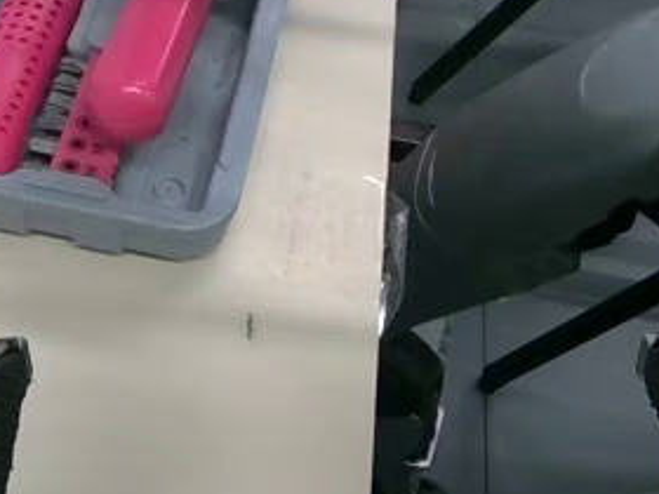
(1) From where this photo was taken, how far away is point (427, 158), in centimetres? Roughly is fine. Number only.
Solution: 51
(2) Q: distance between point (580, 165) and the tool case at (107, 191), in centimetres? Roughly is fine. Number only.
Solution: 25
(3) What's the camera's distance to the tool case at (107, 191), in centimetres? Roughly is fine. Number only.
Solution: 23
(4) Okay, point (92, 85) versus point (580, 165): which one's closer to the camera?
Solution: point (92, 85)
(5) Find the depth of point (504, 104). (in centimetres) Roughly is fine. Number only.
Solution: 46
